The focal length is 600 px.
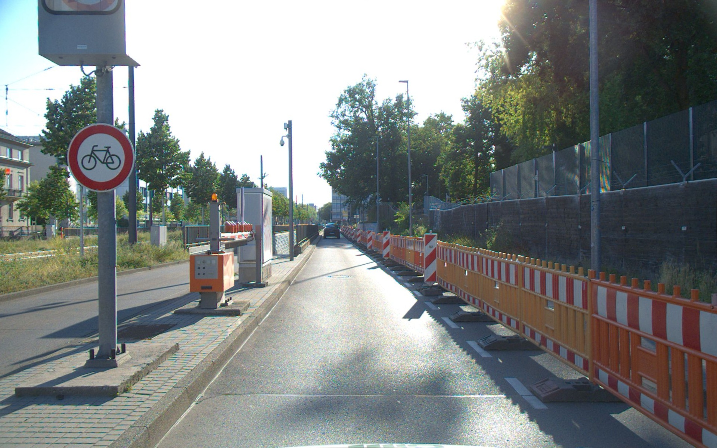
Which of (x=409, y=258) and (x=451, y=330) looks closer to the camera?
(x=451, y=330)

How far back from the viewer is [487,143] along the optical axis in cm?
6888

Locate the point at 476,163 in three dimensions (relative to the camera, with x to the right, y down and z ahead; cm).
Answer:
(1325, -636, 7116)

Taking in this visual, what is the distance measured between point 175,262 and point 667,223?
1836 centimetres

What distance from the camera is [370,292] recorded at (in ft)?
45.3

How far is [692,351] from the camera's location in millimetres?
3978

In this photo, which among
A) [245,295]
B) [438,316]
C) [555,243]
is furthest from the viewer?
[555,243]

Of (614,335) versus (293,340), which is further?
(293,340)

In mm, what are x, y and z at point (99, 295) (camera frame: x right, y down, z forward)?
(-5757, 1556, 13108)

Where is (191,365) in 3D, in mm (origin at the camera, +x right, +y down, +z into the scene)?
(-1709, 1361, 5944)

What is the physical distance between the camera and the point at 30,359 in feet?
22.4

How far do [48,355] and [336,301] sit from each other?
19.8ft

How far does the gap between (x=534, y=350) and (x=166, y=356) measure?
4.35 meters

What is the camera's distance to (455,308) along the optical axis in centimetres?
1132

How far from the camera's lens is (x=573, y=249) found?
17246 millimetres

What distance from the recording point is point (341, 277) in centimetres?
1791

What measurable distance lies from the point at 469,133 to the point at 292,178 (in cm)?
4666

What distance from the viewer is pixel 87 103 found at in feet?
67.6

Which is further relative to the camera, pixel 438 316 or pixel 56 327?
pixel 438 316

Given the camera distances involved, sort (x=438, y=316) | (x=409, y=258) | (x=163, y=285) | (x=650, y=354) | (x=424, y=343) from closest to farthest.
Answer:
1. (x=650, y=354)
2. (x=424, y=343)
3. (x=438, y=316)
4. (x=163, y=285)
5. (x=409, y=258)

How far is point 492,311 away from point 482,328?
30cm

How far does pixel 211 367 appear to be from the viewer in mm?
5987

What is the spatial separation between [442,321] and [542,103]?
123ft
